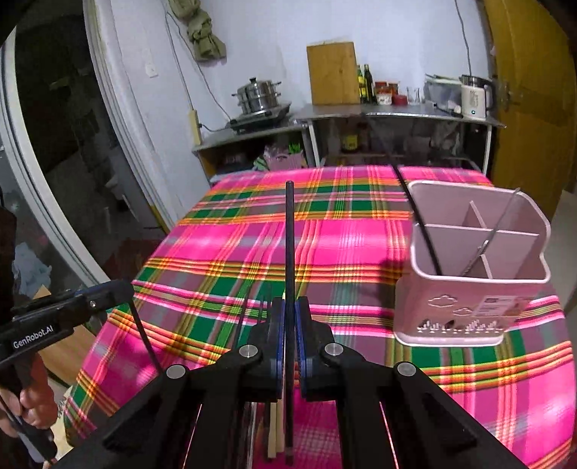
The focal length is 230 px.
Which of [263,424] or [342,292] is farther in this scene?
[342,292]

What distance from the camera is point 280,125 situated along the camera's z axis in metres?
1.183

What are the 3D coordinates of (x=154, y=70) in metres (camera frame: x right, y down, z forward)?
(-0.767, -0.961, 0.936)

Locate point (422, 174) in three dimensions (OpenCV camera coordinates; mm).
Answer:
(325, -149, 489)

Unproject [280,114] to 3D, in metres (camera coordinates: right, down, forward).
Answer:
(-0.047, -0.687, 1.215)

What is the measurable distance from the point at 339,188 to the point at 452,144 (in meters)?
1.291

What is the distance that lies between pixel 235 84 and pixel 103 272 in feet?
4.961

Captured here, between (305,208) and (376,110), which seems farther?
(376,110)

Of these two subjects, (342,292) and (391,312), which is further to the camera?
(342,292)

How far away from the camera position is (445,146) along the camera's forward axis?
47.46 inches

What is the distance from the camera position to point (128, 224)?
7.561ft

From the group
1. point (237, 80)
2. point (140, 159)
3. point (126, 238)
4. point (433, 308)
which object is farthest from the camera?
point (126, 238)

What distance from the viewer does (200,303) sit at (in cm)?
32.2

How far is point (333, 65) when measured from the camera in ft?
3.914

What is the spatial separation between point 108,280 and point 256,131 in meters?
1.107

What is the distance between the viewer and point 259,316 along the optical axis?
0.283m

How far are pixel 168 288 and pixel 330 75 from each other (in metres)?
1.513

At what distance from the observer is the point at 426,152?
1.253 meters

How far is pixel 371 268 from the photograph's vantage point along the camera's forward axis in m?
0.303

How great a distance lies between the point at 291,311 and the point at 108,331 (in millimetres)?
403

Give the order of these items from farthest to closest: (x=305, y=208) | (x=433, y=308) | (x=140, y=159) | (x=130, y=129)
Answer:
(x=140, y=159) > (x=130, y=129) > (x=305, y=208) > (x=433, y=308)

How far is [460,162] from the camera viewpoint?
120.6 cm

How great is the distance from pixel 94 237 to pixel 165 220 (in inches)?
73.54
